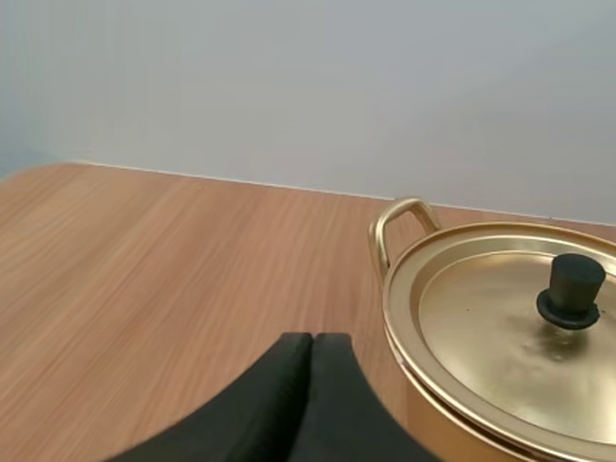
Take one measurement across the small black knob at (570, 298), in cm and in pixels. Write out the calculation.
Actual size ≈ 3.4 cm
Endpoints: (561, 327), (585, 256)
Apparent size = √((585 - 561)² + (327 - 256)²) = 75 px
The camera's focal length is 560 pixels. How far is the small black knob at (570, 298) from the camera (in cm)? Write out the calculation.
Depth = focal length × actual size / apparent size = 560 × 3.4 / 75 = 25.4 cm
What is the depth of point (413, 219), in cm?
47.5
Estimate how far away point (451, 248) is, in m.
0.30
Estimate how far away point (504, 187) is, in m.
0.49
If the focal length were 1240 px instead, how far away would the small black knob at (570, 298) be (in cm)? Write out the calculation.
Depth = focal length × actual size / apparent size = 1240 × 3.4 / 75 = 56.2 cm
